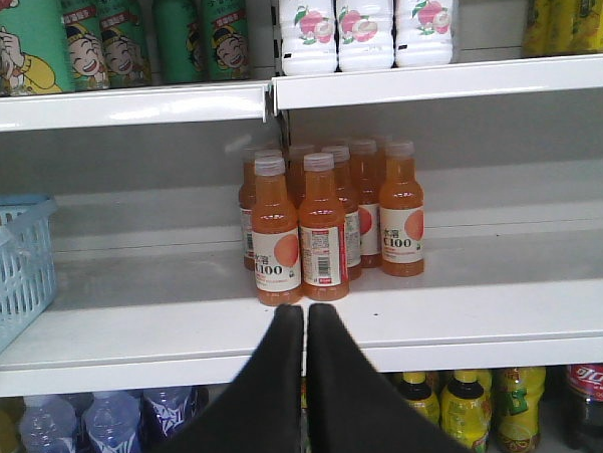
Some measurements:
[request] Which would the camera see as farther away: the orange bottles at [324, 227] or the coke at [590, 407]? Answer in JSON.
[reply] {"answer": "coke"}
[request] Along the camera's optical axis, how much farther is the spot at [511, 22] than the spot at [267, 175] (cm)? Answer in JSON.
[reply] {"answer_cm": 14.6}
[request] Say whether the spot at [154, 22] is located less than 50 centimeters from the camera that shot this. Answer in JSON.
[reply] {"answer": false}
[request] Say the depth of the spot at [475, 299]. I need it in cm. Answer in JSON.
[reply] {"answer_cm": 65.6}
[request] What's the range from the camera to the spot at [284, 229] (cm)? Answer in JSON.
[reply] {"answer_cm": 64.2}
